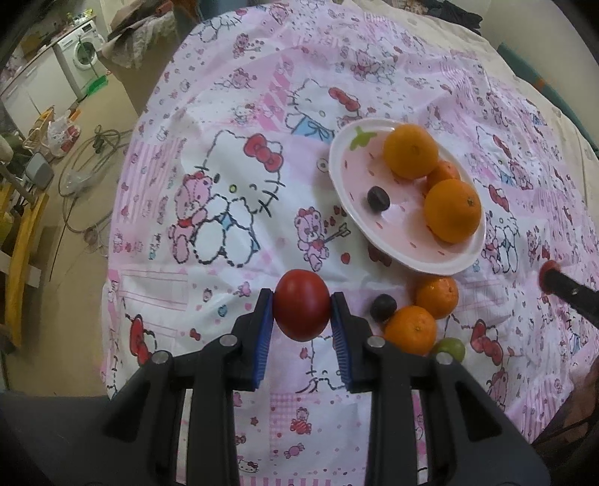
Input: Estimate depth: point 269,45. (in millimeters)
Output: 291 mm
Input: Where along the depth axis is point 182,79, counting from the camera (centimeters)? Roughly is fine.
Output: 23 cm
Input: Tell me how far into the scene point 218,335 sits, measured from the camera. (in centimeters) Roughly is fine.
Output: 15 cm
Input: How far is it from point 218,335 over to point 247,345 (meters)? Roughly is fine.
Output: 0.08 m
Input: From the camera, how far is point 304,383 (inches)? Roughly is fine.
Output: 6 in
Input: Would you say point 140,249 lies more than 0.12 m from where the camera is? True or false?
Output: true
